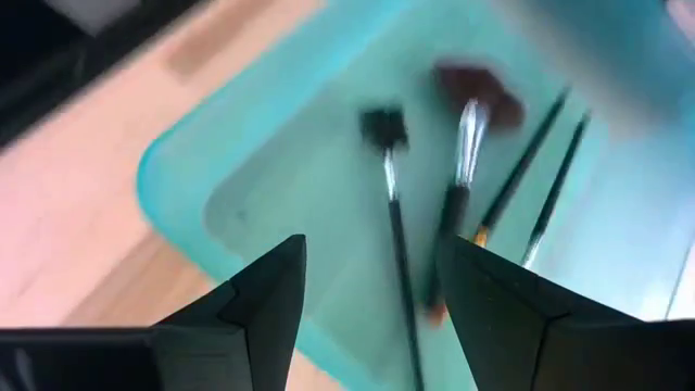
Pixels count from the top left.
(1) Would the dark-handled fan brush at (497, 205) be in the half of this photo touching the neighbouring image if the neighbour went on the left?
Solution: no
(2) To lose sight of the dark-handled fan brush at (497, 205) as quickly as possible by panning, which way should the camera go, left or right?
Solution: left
